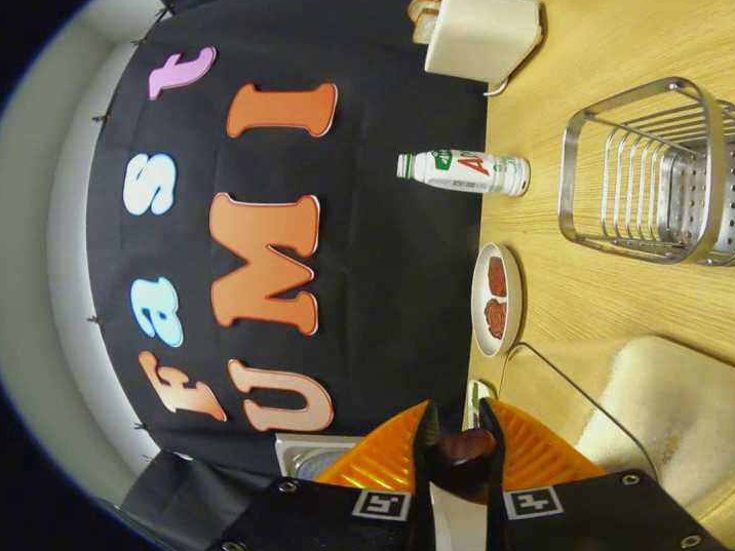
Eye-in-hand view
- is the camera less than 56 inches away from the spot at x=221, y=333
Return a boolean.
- true
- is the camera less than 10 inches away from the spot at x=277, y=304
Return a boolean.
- false
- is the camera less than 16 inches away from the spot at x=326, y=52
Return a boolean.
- false
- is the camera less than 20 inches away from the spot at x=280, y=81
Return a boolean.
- false
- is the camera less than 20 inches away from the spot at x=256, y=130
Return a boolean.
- false
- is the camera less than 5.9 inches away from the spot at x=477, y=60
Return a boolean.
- false
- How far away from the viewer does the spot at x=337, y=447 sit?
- 21.4 inches
